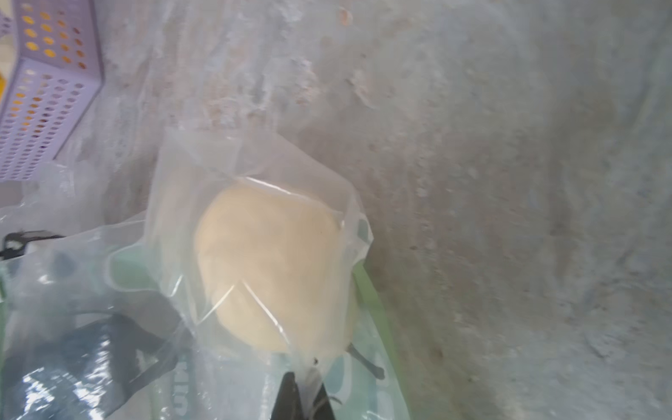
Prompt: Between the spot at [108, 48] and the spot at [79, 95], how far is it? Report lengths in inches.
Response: 2.7 in

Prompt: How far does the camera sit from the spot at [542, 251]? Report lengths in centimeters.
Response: 13.2 cm

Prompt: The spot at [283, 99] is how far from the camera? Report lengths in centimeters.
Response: 19.7 cm

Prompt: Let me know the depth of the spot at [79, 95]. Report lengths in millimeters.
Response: 329 mm

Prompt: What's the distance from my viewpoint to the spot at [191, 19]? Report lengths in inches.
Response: 9.7 in

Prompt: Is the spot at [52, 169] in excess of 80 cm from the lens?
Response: nope

